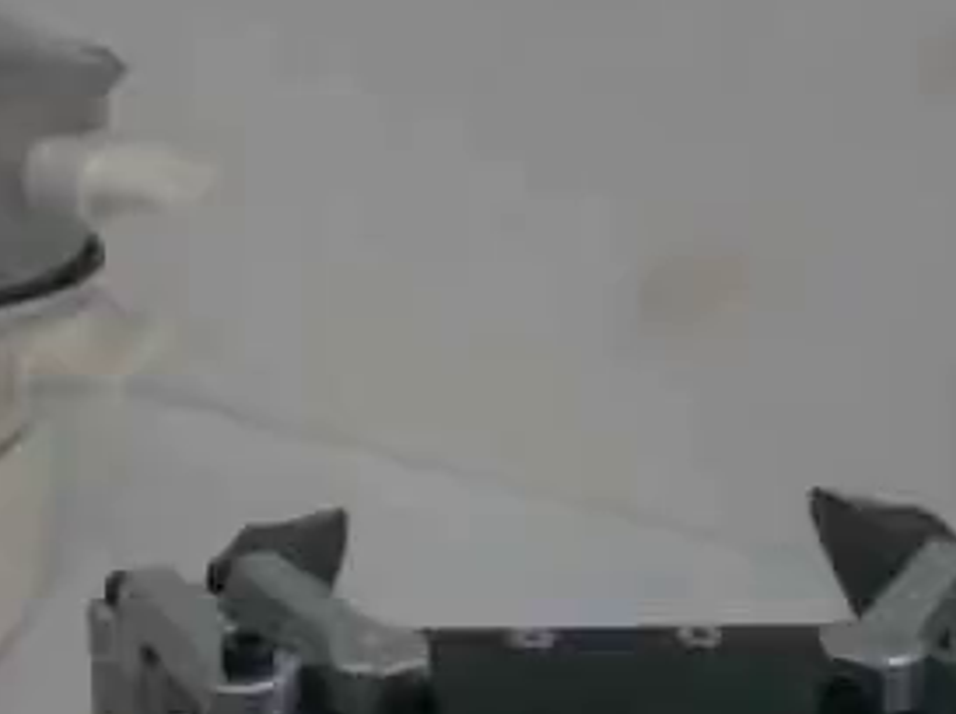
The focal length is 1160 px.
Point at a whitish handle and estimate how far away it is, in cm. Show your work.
Pixel: (99, 180)
Edges: (29, 186), (211, 170)
Apparent size = sqrt((211 - 29)^2 + (186 - 170)^2) = 183 px
True size: about 5.9 cm
Distance from the camera = focal length * true size / apparent size = 1160 * 5.9 / 183 = 37.4 cm
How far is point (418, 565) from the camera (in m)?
0.552
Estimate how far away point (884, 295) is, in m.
0.632
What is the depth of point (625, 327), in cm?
64.4
